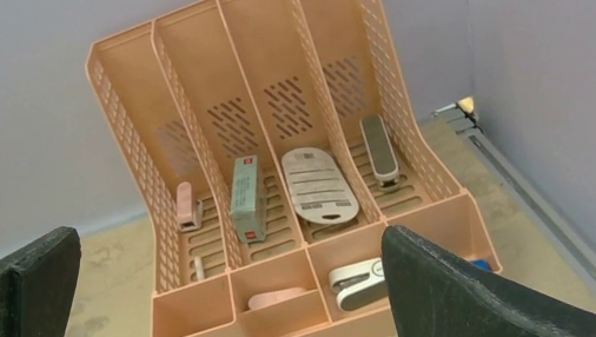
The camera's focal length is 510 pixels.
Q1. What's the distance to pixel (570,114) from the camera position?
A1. 539 mm

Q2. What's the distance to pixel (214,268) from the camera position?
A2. 623 mm

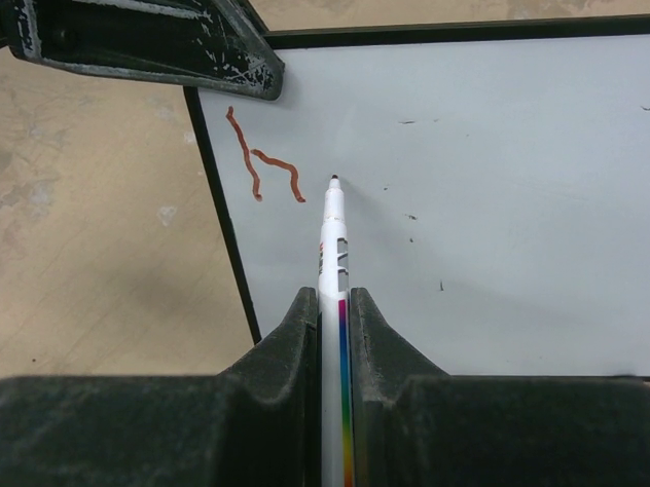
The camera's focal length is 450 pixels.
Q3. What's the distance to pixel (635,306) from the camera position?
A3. 232 mm

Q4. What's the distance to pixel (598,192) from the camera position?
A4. 195 mm

